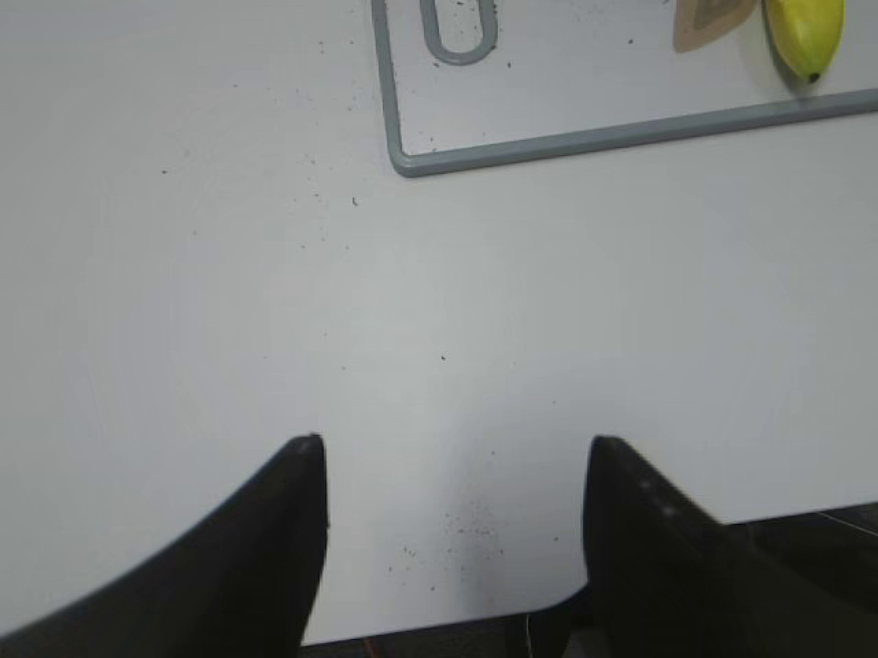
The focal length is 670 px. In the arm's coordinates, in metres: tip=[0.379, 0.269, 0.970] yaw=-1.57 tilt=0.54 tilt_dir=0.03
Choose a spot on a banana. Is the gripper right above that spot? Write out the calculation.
Banana: at (805, 26)
Spot straight below the gripper: (453, 450)
Offset right in the picture ≈ 0.168 m
Offset up in the picture ≈ 0.205 m
Picture right, in the arm's axes = (cos(yaw), sin(yaw)) = (cos(-1.57), sin(-1.57)) = (0.001, -1.000)
Picture up, in the arm's axes = (-sin(yaw), cos(yaw)) = (1.000, 0.001)
Move = offset right * picture right + offset up * picture up = 0.168 * (0.001, -1.000) + 0.205 * (1.000, 0.001) = (0.205, -0.168) m
New position = tip + move = (0.379, 0.269) + (0.205, -0.168) = (0.584, 0.101) m
Distance to move = sqrt(0.205^2 + (-0.168)^2) = 0.265 m
Lined up (within 0.02 m)? 0.265 >= 0.02, so no
